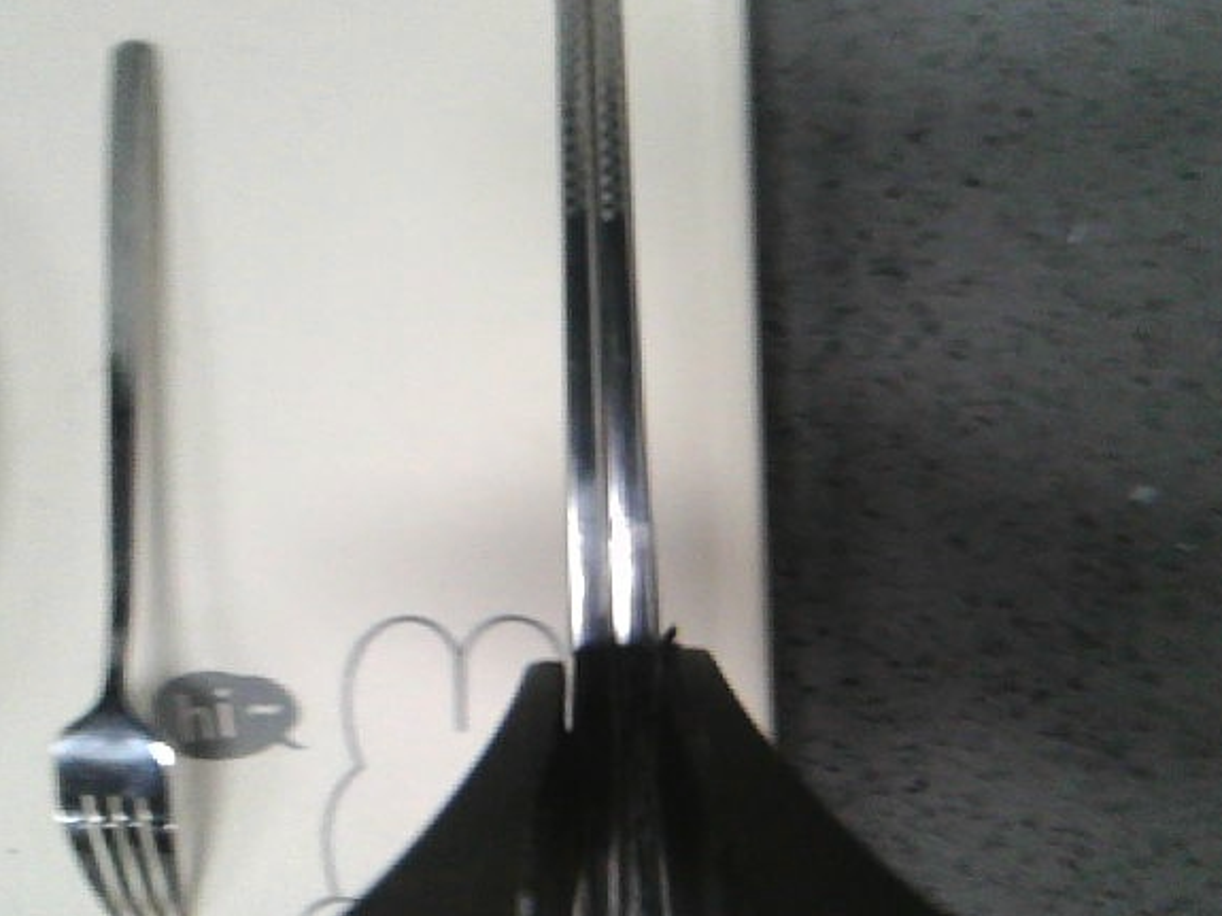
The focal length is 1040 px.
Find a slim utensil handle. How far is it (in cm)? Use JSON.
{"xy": [132, 181], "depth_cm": 22.5}
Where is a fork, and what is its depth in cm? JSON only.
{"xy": [113, 766], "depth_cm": 21.2}
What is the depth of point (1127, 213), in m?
0.208
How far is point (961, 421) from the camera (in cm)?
20.8
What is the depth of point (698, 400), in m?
0.212
